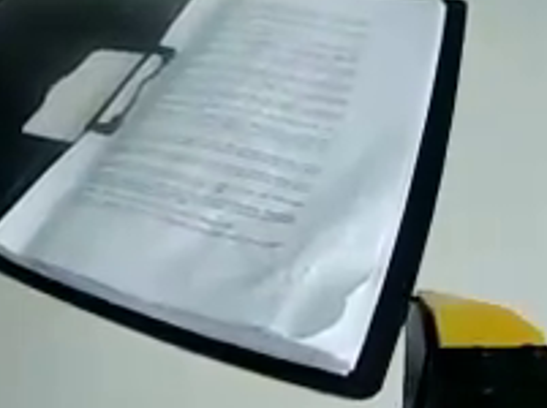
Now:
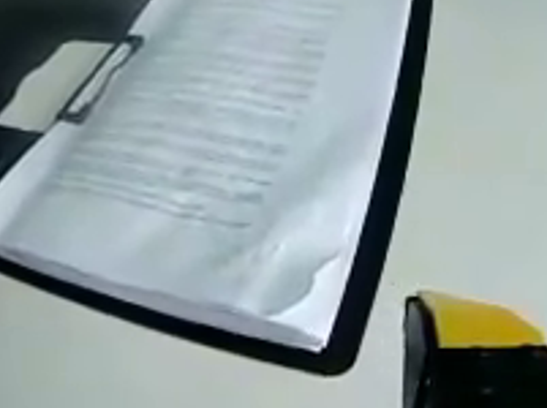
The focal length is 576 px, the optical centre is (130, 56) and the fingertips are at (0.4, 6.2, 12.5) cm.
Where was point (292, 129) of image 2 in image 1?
[325, 147]
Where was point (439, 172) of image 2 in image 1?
[469, 189]
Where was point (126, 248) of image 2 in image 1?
[156, 265]
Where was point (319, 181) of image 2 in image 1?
[352, 201]
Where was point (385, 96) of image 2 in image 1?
[417, 116]
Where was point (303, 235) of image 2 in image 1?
[335, 256]
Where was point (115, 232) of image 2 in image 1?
[145, 248]
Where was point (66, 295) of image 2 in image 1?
[93, 309]
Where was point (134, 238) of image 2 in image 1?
[164, 254]
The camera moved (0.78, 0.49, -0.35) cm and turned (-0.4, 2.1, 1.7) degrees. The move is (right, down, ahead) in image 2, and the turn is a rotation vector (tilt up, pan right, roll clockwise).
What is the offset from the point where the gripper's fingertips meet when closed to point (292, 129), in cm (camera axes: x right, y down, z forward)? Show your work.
In image 1: (325, 147)
Lens distortion: too large to triangulate
Depth by eye ~ 31.7 cm
Right of the camera ~ 9.2 cm
Down from the camera ~ 4.2 cm
Offset = (right, down, depth) - fingertips = (9.2, 4.2, 31.7) - (0.4, 6.2, 12.5) = (8.8, -2.0, 19.2) cm
Would the fingertips close on that exact spot? no
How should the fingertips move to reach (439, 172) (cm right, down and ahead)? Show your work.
In image 1: (469, 189)
Lens distortion: too large to triangulate
Depth by eye ~ 26.7 cm
Right of the camera ~ 16.2 cm
Down from the camera ~ 6.1 cm
Offset = (right, down, depth) - fingertips = (16.2, 6.1, 26.7) - (0.4, 6.2, 12.5) = (15.8, -0.1, 14.2) cm
Would the fingertips close on that exact spot? no
